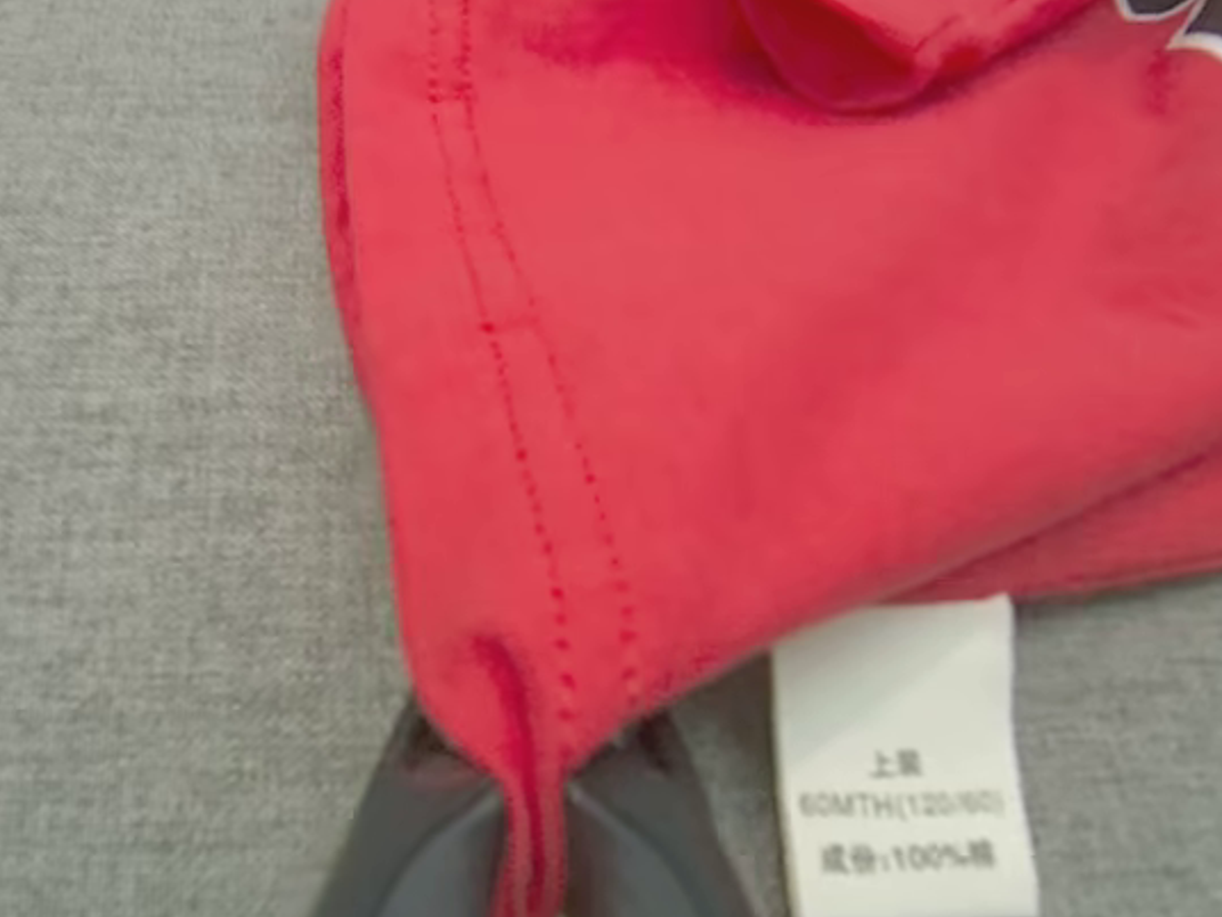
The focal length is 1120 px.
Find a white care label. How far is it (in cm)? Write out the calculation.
Pixel: (901, 765)
Edges: (773, 781), (1019, 759)
Size in pixels = √((1019 - 773)² + (781 - 759)²) = 247 px
True size ≈ 2.5 cm
Distance = focal length × true size / size in pixels = 1120 × 2.5 / 247 = 11.3 cm
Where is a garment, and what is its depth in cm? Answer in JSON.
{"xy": [862, 261], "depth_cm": 13.8}
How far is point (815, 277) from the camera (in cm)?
13.5
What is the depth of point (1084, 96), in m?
0.168
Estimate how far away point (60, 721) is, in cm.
11.1
